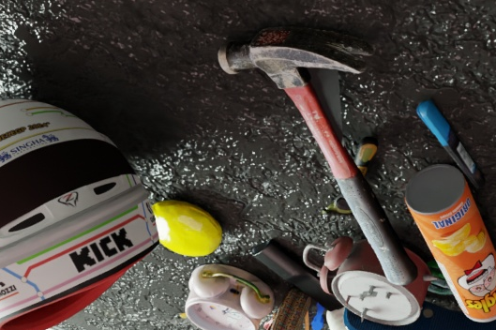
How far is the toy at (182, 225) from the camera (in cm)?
105.0
